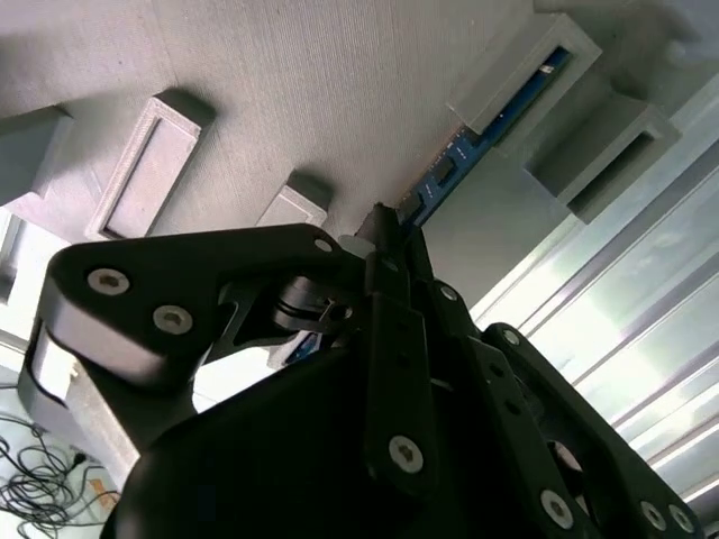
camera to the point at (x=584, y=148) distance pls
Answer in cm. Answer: Maybe 13.0 centimeters.
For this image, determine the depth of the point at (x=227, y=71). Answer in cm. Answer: The depth is 13.5 centimeters.
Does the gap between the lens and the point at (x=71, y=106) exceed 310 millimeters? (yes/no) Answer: No.
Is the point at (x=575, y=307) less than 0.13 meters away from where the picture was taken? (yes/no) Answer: No.
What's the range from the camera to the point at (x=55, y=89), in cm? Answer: About 13.9 centimeters from the camera.
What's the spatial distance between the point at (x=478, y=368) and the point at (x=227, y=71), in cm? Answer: It comes to 11.2 centimeters.
